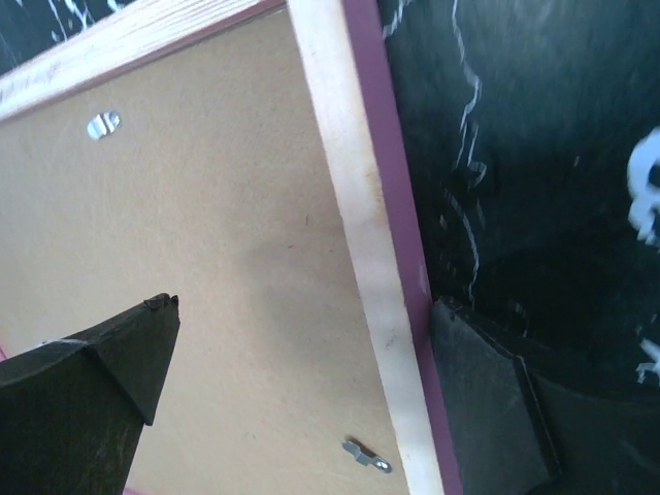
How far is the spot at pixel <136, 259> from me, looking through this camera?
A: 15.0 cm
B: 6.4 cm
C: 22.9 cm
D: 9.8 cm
C
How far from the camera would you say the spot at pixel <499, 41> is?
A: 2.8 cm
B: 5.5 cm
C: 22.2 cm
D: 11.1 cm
D
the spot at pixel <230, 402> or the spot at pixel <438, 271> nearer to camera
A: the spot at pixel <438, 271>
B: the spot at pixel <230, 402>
A
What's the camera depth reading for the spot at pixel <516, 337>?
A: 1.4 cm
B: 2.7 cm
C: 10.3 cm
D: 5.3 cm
C
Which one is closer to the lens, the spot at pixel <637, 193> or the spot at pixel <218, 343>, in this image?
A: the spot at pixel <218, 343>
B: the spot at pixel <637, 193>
B
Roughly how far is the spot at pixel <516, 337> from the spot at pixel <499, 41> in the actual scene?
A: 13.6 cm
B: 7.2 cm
B
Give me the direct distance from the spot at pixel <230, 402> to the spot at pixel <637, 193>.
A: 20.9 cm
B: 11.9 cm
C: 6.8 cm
A
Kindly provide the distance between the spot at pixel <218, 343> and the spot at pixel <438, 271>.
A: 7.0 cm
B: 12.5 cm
B
